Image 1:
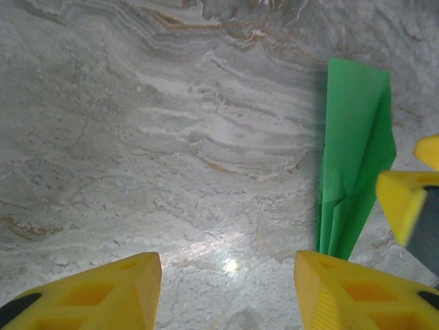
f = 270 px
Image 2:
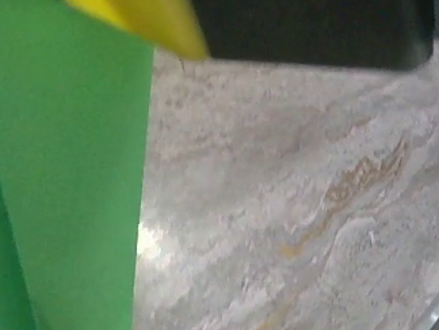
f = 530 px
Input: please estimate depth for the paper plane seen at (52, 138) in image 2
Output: 104 mm
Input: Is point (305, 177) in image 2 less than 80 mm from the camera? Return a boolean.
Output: false
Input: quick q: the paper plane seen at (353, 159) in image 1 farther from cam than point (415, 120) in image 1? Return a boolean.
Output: false
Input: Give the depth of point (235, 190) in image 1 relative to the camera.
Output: 163 mm
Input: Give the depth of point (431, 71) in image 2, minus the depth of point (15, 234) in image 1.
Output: 106 mm
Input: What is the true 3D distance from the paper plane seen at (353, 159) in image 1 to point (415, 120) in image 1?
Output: 120 mm
